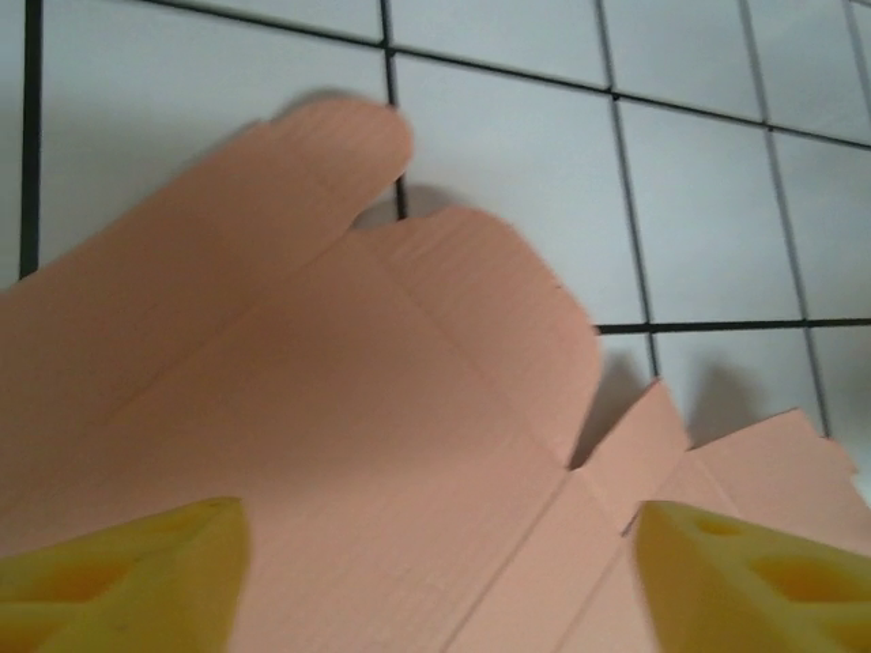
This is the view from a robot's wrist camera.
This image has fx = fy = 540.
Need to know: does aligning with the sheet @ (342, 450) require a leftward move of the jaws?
Yep.
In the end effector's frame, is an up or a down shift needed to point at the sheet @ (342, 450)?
Down.
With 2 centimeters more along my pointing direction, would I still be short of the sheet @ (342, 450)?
Yep.
